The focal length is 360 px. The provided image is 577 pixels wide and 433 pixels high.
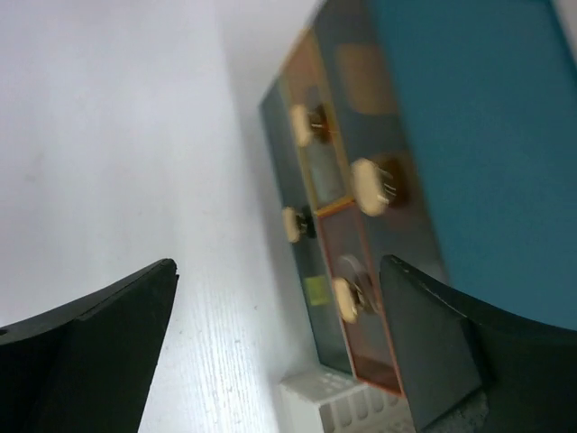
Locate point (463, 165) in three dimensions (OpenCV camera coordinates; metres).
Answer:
(0.120, -0.037, 0.245)

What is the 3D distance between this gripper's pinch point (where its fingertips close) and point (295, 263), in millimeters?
287

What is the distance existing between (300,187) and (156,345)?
0.277m

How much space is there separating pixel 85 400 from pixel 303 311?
354 millimetres

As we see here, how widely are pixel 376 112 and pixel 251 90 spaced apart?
0.815 ft

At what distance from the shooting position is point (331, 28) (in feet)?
0.939

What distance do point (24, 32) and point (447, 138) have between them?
0.432m

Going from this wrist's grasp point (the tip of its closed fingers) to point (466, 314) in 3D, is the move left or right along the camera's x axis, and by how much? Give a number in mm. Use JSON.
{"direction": "right", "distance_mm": 47}

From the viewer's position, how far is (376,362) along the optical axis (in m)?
0.307

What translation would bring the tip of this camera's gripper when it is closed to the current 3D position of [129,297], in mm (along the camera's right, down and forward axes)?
(-43, 4, -43)

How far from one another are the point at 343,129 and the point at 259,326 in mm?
235

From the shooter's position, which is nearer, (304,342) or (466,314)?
(466,314)

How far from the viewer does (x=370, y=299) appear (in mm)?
299

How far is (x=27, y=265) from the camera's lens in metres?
0.330

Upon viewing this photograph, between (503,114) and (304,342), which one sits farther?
(304,342)

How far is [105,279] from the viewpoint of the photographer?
0.353 meters

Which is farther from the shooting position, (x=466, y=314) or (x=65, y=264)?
(x=65, y=264)

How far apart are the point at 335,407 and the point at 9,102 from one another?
0.478m

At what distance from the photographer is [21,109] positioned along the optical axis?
35.5cm

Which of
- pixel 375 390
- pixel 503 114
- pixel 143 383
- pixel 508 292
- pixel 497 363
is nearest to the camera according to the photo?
pixel 497 363

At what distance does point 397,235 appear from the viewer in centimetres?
25.7

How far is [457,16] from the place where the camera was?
0.909ft

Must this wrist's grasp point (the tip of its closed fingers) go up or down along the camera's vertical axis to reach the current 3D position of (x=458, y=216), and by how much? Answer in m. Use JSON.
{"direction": "up", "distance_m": 0.021}

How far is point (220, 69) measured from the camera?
1.474 ft

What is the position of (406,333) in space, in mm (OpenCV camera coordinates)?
(38, 38, 117)

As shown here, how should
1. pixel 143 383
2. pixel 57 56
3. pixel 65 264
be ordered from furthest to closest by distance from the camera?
pixel 57 56, pixel 65 264, pixel 143 383

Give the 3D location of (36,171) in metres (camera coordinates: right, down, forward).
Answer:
(-0.251, -0.047, 0.349)
